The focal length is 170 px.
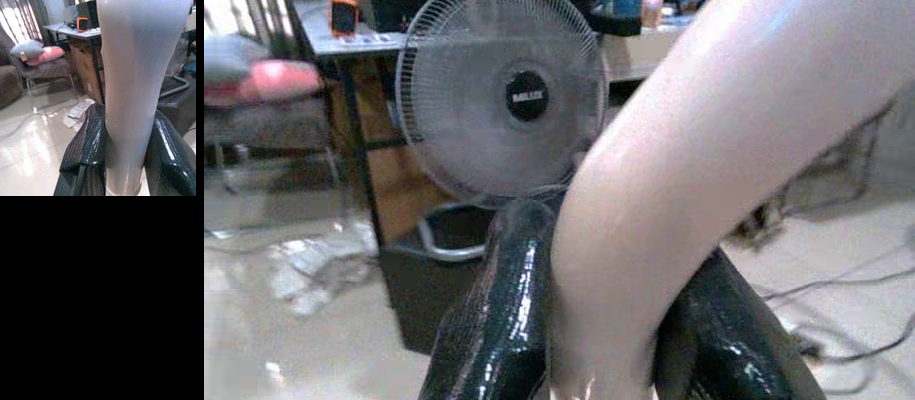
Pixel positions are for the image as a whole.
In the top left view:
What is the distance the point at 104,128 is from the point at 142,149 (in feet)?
0.067

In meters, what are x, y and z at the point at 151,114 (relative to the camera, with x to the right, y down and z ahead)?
(0.021, 0.006, 0.064)

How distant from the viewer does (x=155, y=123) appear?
0.239 ft

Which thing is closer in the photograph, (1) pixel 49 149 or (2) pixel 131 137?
(2) pixel 131 137

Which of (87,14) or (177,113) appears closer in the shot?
(177,113)

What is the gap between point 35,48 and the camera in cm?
135.5

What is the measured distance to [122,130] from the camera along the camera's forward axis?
6.6 centimetres

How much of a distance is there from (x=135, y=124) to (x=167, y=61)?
1.05 inches

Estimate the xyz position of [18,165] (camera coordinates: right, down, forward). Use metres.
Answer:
(-0.484, 0.413, 1.055)

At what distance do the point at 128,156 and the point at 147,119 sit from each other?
0.021 meters

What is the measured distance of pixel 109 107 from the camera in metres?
0.064

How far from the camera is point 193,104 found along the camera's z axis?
92.6cm

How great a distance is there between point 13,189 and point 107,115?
108.1 centimetres

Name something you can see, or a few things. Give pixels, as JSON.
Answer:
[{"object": "broom", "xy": [135, 81]}]

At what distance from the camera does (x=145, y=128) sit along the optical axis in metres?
0.065

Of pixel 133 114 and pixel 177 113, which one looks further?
pixel 177 113

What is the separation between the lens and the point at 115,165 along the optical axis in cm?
7.7
